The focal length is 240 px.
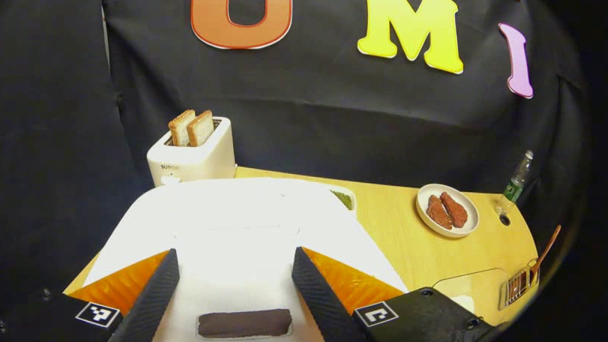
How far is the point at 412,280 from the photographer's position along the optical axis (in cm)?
35.5

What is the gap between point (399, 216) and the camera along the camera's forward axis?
515mm

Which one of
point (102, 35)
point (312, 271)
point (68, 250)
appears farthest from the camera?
point (68, 250)

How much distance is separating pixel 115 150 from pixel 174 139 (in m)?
0.388

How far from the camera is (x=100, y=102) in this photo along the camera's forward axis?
1.548ft

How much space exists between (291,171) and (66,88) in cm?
70.9

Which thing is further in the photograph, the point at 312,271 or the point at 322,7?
the point at 322,7

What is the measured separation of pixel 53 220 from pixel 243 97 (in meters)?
0.719

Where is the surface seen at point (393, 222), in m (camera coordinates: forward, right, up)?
(0.495, 0.204, -0.127)

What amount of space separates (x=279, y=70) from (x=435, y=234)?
572 millimetres

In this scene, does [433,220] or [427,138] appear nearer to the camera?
[433,220]

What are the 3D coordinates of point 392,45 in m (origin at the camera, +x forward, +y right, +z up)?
(0.511, 0.253, 0.351)

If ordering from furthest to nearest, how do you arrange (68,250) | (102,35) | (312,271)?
(68,250), (102,35), (312,271)

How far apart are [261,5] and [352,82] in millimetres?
319

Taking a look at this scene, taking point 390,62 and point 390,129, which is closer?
point 390,62

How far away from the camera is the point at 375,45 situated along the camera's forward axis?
51.4 centimetres

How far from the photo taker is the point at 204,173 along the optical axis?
0.373 meters

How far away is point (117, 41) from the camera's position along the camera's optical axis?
432 millimetres

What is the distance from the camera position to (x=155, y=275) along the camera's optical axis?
0.328ft

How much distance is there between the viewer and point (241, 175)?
61.3cm

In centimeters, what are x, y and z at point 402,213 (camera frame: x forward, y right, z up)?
(52.6, 23.8, -11.3)

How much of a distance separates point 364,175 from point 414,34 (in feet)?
1.582

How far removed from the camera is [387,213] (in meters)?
0.523
